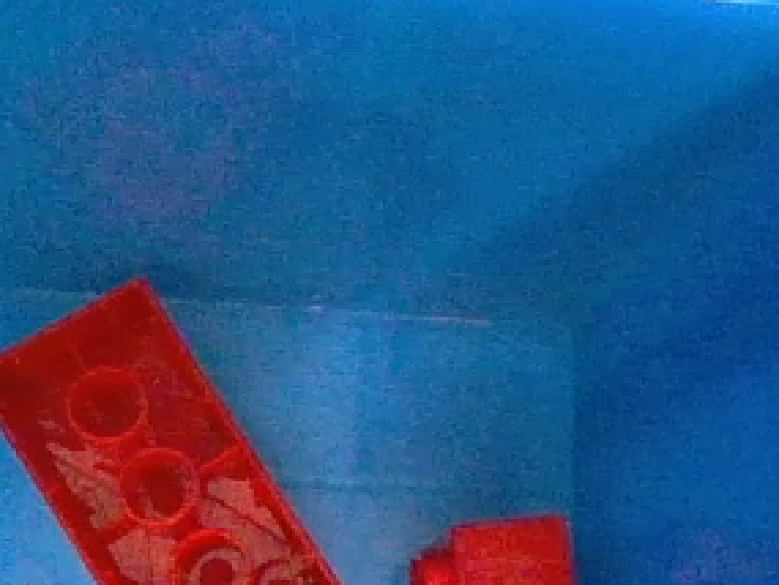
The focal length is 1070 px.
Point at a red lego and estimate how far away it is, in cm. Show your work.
Position in the image: (198, 550)
Opposite edges: (73, 539), (242, 432)
Span in the image = √((242 - 73)² + (539 - 432)²) = 200 px
True span ≈ 3.1 cm
Depth = focal length × true span / span in the image = 1070 × 3.1 / 200 = 16.6 cm
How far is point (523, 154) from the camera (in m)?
0.15
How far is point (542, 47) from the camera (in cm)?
12.3
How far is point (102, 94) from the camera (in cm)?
13.4
